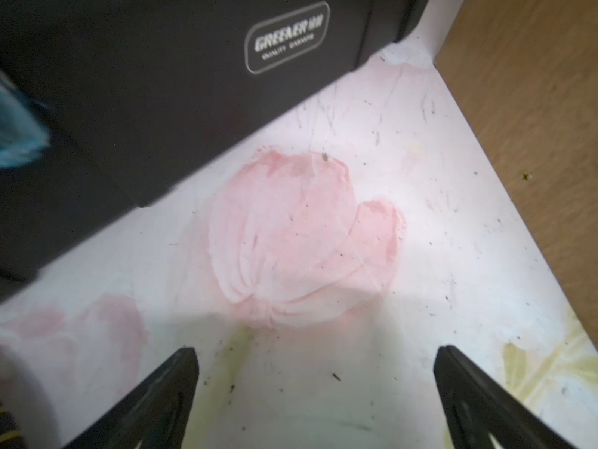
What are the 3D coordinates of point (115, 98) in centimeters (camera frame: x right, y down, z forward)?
(-6.5, -4.2, 9.3)

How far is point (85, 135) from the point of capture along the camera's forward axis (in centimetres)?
9.4

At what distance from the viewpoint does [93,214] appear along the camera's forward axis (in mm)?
125

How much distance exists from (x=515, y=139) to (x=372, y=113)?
0.317 ft

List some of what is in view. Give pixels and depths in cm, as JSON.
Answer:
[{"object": "black toolbox", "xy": [157, 97], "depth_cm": 10.4}, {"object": "shelf", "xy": [583, 155], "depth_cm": 11.8}, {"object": "pink floral mat", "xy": [312, 240], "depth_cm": 14.1}]

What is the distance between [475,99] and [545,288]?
0.132 metres

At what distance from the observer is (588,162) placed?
11.7 centimetres

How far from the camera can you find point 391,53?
8.97 inches

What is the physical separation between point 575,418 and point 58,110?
0.771 ft

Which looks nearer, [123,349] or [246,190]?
[123,349]

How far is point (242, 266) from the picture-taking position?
13.3 cm

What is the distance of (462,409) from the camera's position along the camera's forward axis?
8.0 centimetres

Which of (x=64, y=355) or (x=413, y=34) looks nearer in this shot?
(x=64, y=355)

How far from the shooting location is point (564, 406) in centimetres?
11.1

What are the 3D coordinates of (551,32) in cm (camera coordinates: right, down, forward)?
(14.0, -9.9, 12.7)

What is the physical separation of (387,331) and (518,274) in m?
0.088

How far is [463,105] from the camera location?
0.194 m

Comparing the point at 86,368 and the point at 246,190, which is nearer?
the point at 86,368
